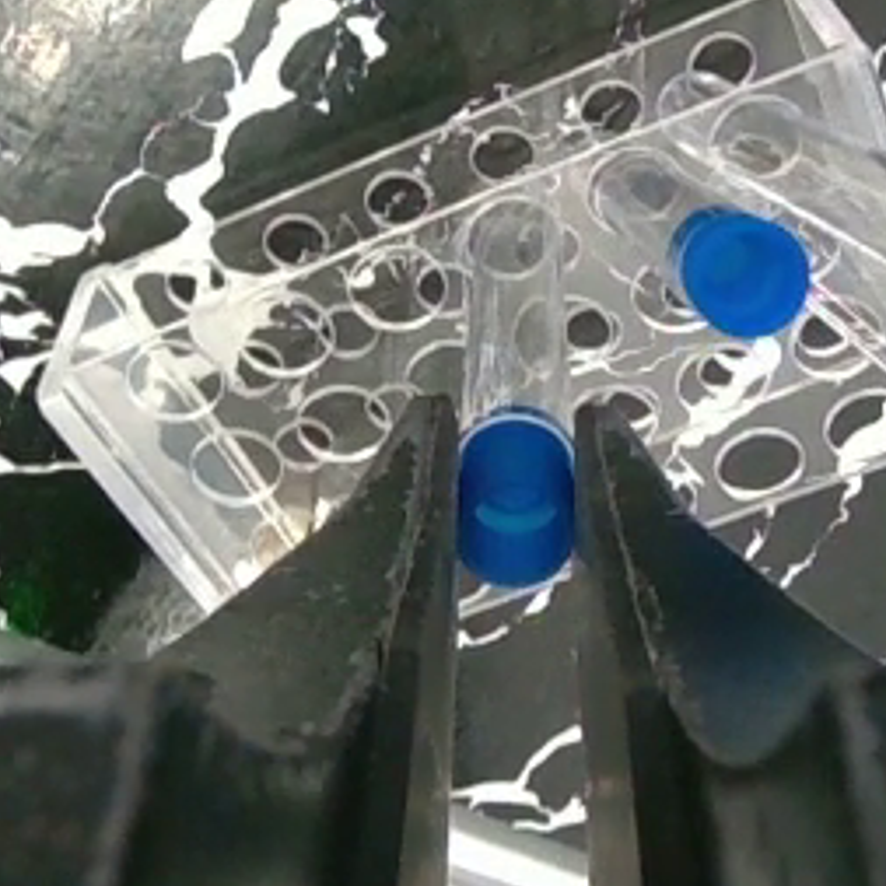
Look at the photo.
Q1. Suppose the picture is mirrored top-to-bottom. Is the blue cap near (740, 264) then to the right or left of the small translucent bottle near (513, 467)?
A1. right

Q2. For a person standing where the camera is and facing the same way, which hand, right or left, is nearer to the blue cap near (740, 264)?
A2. right

